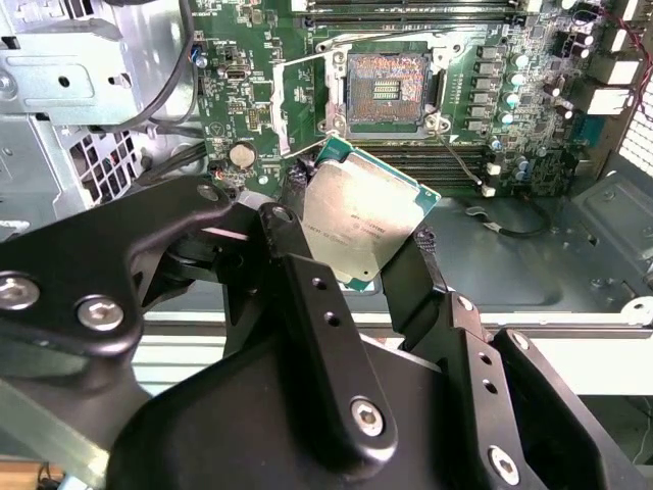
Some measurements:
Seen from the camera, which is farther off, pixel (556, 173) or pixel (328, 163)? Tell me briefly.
For pixel (556, 173) versus pixel (328, 163), the deeper object is pixel (556, 173).

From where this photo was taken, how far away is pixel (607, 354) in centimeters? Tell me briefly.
The camera's distance to pixel (607, 354) comes out to 23.8 centimeters.

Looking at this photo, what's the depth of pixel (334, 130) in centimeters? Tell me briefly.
Pixel (334, 130) has a depth from the camera of 31.1 centimeters.

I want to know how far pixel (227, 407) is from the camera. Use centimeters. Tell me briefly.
Looking through the camera, pixel (227, 407) is about 6.2 centimeters away.

